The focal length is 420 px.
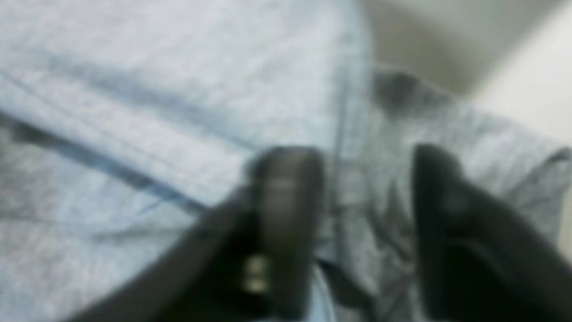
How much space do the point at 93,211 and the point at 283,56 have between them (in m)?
0.088

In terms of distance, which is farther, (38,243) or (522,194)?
(38,243)

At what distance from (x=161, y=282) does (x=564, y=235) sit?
0.391 ft

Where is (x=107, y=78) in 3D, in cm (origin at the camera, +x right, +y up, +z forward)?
(-5.8, 2.6, 15.4)

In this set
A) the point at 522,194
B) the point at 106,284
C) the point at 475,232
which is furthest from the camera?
the point at 106,284

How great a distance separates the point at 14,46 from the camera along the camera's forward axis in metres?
0.165

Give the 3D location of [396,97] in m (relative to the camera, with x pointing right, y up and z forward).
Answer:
(0.034, 0.019, 0.126)

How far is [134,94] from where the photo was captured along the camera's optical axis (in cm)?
15.1

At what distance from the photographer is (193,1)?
0.484 feet

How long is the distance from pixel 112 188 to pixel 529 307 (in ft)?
0.459

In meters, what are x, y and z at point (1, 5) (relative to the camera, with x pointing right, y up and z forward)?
(-0.097, 0.053, 0.169)

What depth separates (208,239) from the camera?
8.3cm

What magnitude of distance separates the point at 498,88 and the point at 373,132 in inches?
1.76

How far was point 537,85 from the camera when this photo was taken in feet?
0.404

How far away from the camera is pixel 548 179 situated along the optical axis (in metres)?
0.115

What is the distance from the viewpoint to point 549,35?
122 millimetres

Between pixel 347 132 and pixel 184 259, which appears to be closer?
pixel 184 259

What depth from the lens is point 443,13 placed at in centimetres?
13.4

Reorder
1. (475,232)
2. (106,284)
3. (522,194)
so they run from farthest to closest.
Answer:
(106,284) > (522,194) > (475,232)

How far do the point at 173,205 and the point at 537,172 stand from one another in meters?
0.117

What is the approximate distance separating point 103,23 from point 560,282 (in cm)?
15.6

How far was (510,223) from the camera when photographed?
0.240ft

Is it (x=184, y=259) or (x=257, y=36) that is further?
(x=257, y=36)
